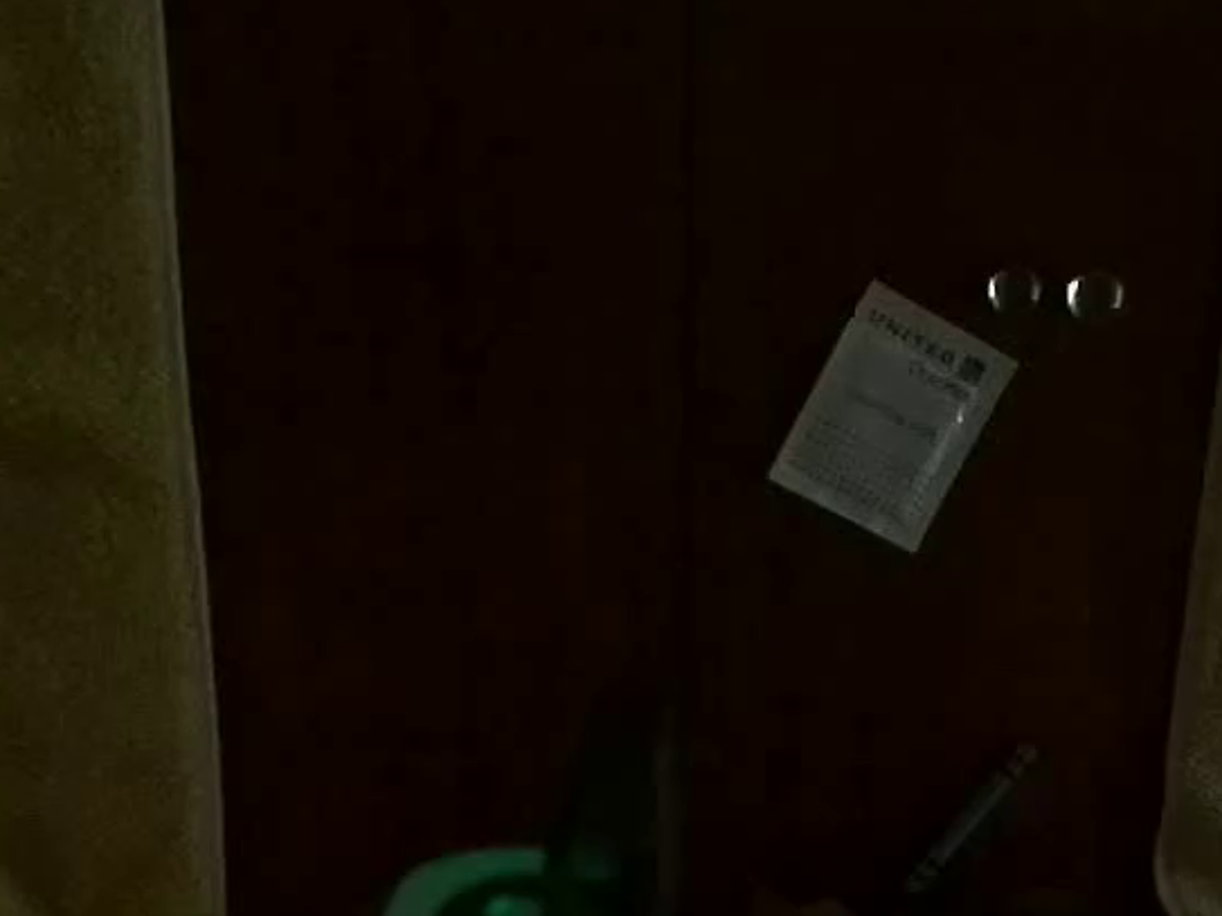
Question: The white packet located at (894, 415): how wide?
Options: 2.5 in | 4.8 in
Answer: 2.5 in

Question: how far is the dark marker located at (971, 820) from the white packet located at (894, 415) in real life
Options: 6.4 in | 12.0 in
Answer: 6.4 in

